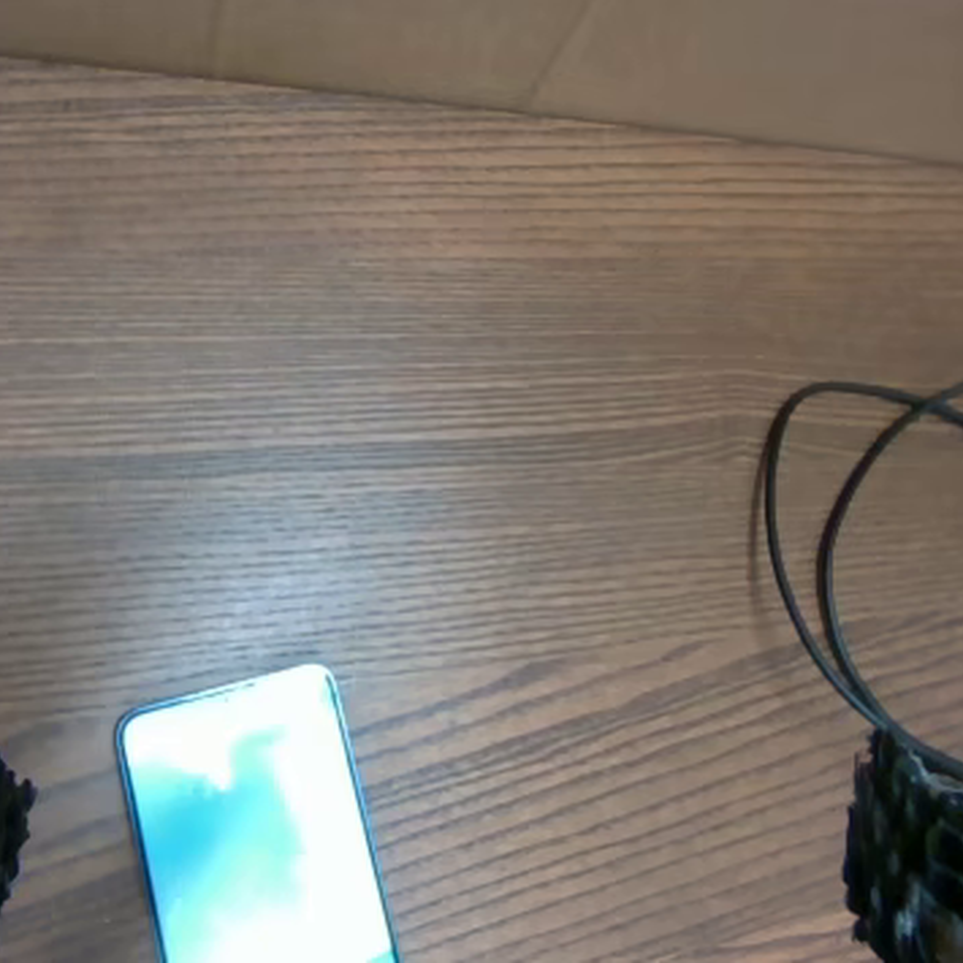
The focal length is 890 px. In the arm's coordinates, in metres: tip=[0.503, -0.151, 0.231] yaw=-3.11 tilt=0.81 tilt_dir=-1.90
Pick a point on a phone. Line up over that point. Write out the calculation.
Phone: at (240, 774)
Spot straight below the gripper: (208, 749)
Offset right in the picture ~ 0.011 m
Offset up in the picture ~ -0.008 m
Picture right, in the arm's axes = (cos(yaw), sin(yaw)) = (cos(-3.11), sin(-3.11)) = (-1.000, -0.032)
Picture up, in the arm's axes = (-sin(yaw), cos(yaw)) = (0.032, -1.000)
Move = offset right * picture right + offset up * picture up = 0.011 * (-1.000, -0.032) + (-0.008) * (0.032, -1.000) = (-0.011, 0.008) m
Goal = tip + move = (0.503, -0.151) + (-0.011, 0.008) = (0.492, -0.143) m
Length of the move = sqrt((-0.011)**2 + 0.008**2) = 0.014 m
Lined up before the move (within 0.02 m)? 0.014 < 0.02, so yes
